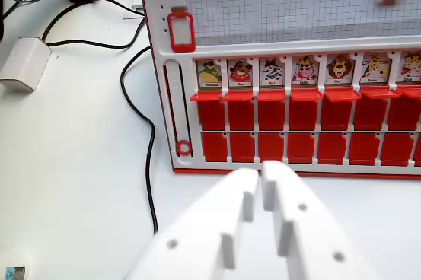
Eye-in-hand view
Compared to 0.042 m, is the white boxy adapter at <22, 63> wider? yes
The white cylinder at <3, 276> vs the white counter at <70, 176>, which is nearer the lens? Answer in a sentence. I'd say the white cylinder.
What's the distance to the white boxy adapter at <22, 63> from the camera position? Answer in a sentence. I'd say 0.397 m.
